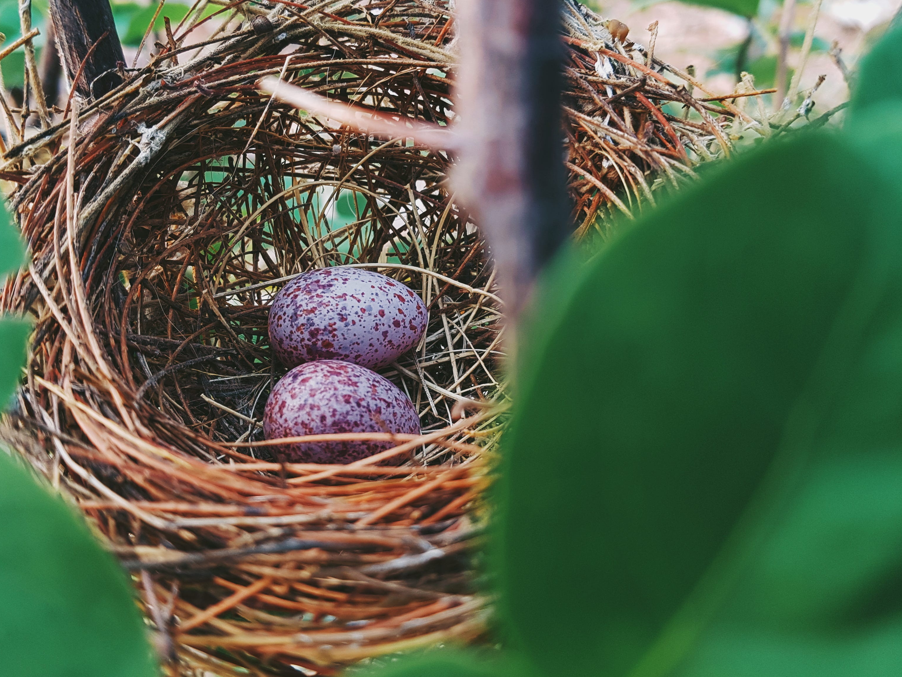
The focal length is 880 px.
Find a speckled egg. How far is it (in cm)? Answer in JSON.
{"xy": [336, 411], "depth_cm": 11.8}
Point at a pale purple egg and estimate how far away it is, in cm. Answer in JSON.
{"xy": [345, 317], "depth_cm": 13.3}
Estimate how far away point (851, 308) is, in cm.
4.4
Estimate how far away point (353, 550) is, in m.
0.075
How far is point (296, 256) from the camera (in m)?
0.155
